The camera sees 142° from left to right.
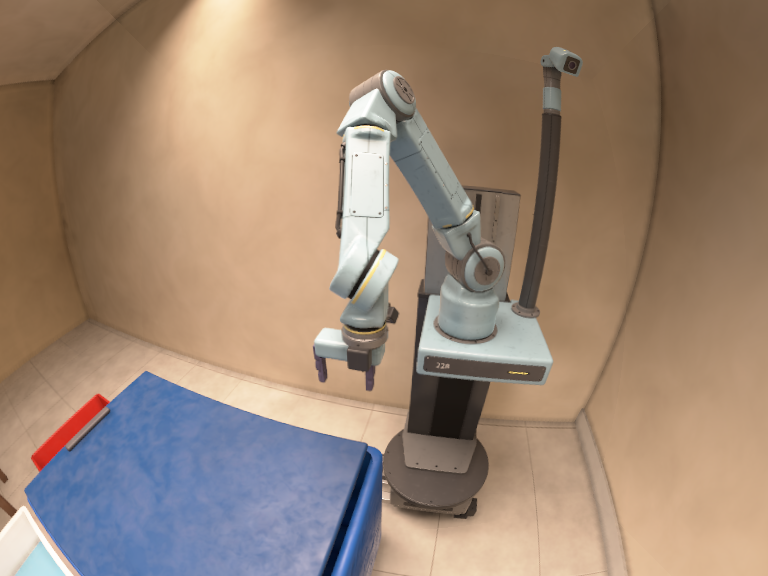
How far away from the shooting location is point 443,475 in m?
1.033

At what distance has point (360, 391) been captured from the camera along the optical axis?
171.0 centimetres

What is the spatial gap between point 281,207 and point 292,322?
61.8cm

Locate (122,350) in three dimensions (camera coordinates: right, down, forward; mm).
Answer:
(-2276, 544, 1973)

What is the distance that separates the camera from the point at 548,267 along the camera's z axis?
119.6 cm

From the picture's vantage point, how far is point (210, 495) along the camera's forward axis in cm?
51.8

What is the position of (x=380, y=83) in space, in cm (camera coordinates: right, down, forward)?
(-0.6, -33.3, 42.7)

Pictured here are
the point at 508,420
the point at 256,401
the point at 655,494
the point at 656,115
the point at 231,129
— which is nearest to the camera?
the point at 655,494

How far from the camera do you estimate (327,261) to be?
141.5cm

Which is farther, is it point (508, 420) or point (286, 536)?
point (508, 420)

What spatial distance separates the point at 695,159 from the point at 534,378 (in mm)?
1024

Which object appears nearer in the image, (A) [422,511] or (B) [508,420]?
(A) [422,511]

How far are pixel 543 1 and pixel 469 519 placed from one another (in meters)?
2.187

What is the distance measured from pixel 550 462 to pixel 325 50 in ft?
7.279

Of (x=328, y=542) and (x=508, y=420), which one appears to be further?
(x=508, y=420)

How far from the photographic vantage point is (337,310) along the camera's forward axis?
1513 mm

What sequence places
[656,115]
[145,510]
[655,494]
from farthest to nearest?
[656,115] → [655,494] → [145,510]

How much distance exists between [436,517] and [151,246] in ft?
7.480

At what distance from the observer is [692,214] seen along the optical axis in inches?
27.31

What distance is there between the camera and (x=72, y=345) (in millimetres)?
1898

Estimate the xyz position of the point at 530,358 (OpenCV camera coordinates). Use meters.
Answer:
(0.334, 0.161, 0.637)

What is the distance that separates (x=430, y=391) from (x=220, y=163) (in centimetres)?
144.3

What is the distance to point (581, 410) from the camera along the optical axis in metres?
1.438
